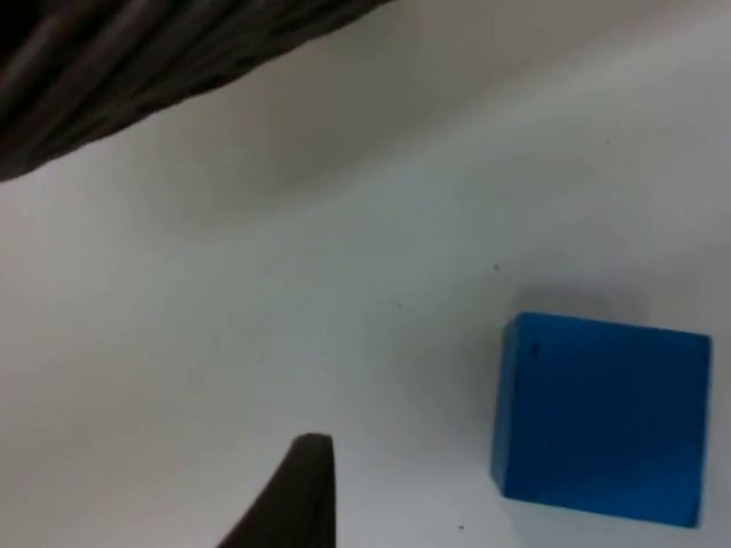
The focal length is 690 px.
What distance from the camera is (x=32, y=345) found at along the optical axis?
0.246 metres

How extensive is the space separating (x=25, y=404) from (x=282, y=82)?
0.145m

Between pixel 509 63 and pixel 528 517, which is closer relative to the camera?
pixel 528 517

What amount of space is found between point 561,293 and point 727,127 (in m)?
0.078

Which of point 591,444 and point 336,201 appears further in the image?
point 336,201

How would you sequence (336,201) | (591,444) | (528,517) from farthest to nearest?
1. (336,201)
2. (528,517)
3. (591,444)

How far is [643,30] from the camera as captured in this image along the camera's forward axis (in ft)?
0.792

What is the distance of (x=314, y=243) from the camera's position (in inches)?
9.53

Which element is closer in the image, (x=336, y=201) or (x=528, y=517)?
(x=528, y=517)

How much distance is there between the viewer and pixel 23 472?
240mm

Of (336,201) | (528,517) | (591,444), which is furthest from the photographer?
(336,201)

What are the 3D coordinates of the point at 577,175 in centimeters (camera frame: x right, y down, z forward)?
(7.2, -4.0, 23.7)

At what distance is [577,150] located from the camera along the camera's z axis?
238 mm

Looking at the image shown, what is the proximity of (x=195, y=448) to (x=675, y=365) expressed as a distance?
0.151 m

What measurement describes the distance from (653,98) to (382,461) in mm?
153

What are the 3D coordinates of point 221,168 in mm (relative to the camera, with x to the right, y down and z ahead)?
(-51, -45, 249)

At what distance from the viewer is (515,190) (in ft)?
0.780

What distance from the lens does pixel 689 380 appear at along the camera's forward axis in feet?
0.601

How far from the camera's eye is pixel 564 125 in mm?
239

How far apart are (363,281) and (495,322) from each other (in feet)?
0.152

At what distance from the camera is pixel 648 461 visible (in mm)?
182

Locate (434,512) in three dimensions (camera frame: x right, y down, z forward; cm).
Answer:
(2.3, 7.1, 22.6)

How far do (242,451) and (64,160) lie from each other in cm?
12.4
